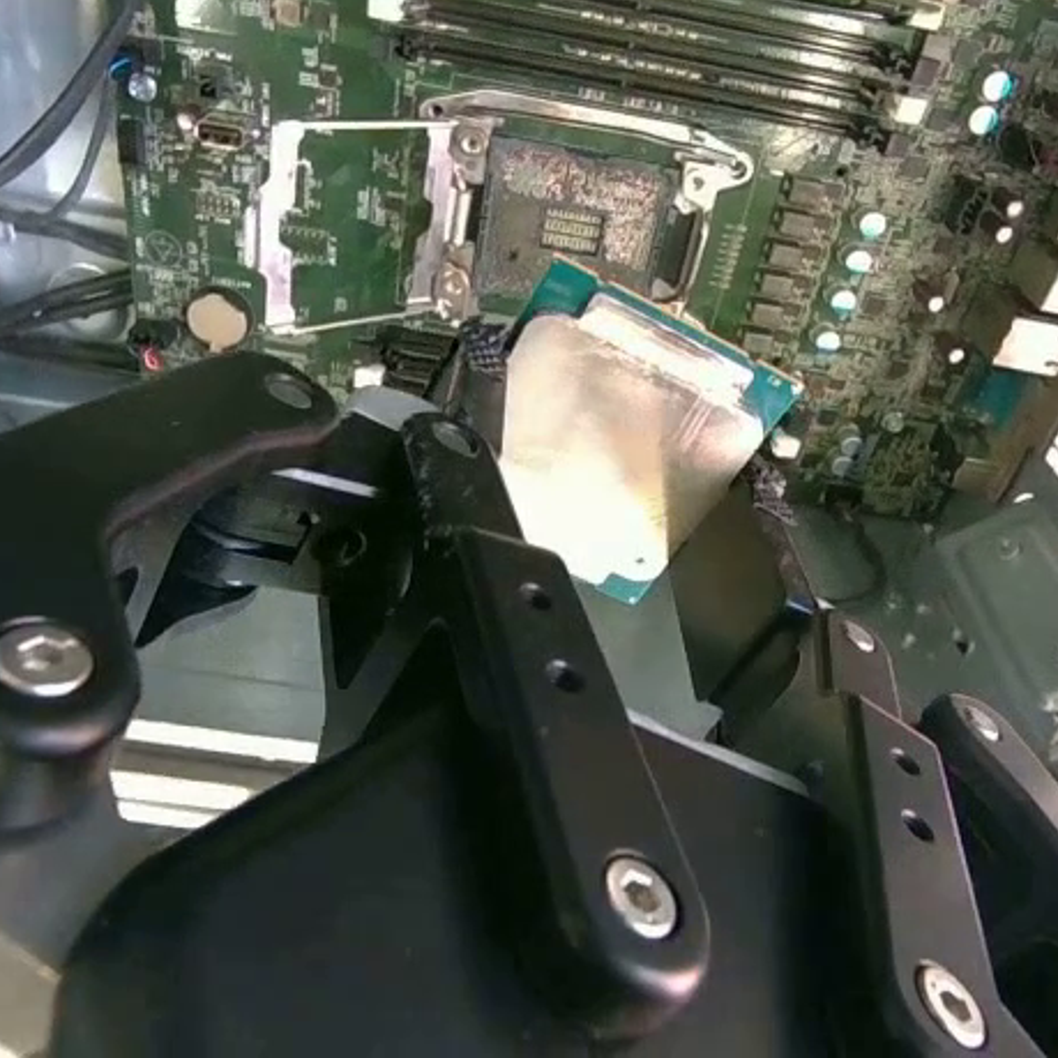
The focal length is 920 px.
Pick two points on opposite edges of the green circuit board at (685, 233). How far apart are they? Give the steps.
Physical size ~ 29.1 cm
Edge pixels: (132, 233), (1038, 233)
Size in the image = 1038 - 132 = 906 px
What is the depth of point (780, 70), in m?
0.26
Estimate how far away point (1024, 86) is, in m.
0.27
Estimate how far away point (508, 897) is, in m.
0.07
